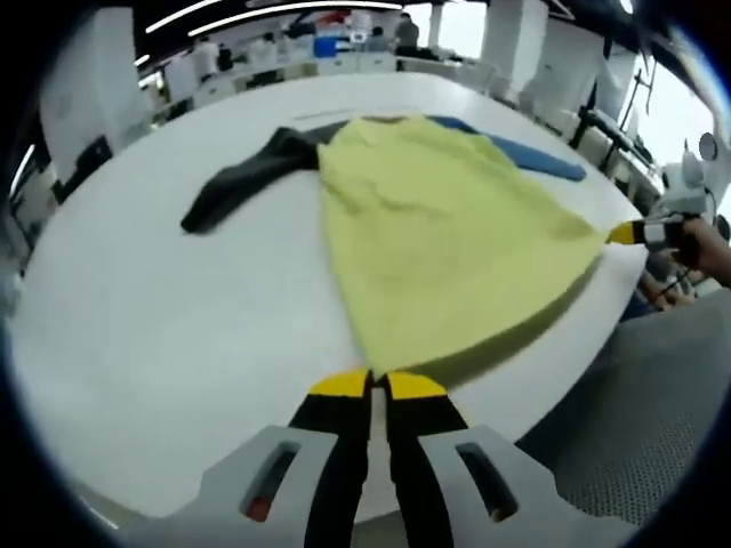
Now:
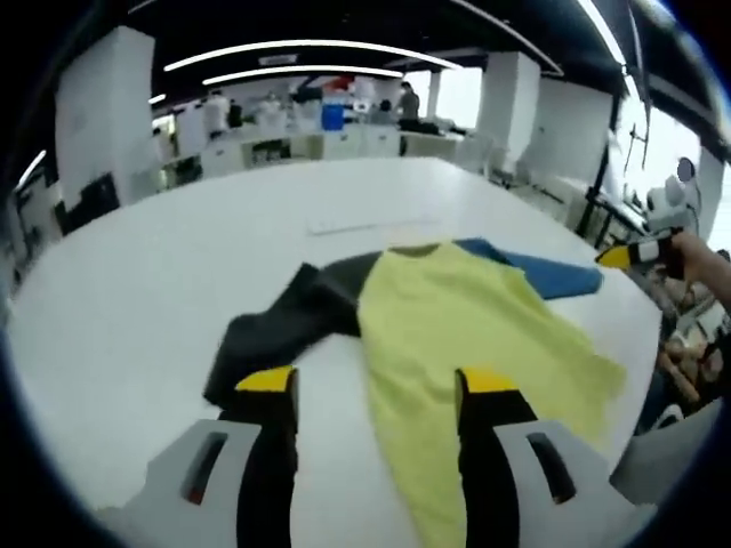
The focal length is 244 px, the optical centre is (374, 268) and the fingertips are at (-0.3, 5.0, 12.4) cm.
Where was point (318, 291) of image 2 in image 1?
[288, 141]
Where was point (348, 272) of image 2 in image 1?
[320, 133]
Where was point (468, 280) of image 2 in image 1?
[436, 140]
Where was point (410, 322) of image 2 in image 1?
[369, 158]
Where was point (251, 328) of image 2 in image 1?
[230, 170]
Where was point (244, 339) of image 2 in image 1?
[223, 176]
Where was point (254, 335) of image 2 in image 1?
[231, 173]
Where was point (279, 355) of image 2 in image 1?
[252, 181]
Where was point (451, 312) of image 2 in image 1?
[412, 155]
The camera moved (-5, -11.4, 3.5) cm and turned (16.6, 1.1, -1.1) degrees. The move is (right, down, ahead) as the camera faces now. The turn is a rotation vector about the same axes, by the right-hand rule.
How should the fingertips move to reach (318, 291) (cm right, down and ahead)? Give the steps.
In image 1: (288, 141)
Lens distortion: too large to triangulate
Depth by eye ≈ 28.3 cm
Right of the camera ≈ -6.7 cm
Down from the camera ≈ 2.7 cm
From the fingertips = (right, down, depth) - fingertips = (-6.7, 2.7, 28.3) - (-0.3, 5.0, 12.4) = (-6.4, -2.3, 15.9) cm
Between the fingers? no
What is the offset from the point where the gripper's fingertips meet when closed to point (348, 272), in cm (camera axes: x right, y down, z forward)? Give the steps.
In image 1: (320, 133)
Lens distortion: too large to triangulate
Depth by eye ≈ 34.1 cm
Right of the camera = (x - centre x) · depth / focal length = (348 - 374) · 34.1 / 244 = -3.6 cm
Down from the camera = (y - centre y) · depth / focal length = (272 - 268) · 34.1 / 244 = 0.6 cm
From the fingertips = (right, down, depth) - fingertips = (-3.6, 0.6, 34.1) - (-0.3, 5.0, 12.4) = (-3.3, -4.4, 21.7) cm
Between the fingers? no
